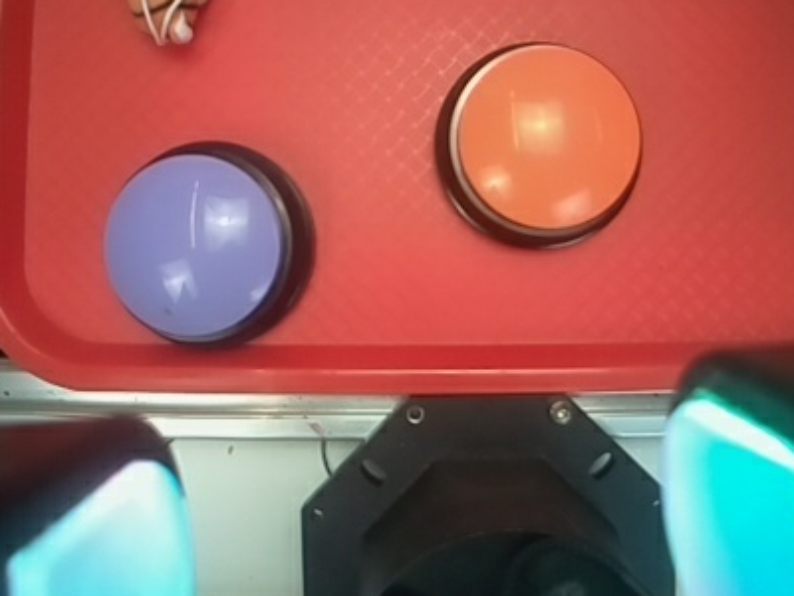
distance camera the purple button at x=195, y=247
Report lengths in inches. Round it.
Roughly 10 inches.
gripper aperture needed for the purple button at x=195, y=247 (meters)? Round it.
Roughly 0.07 meters.
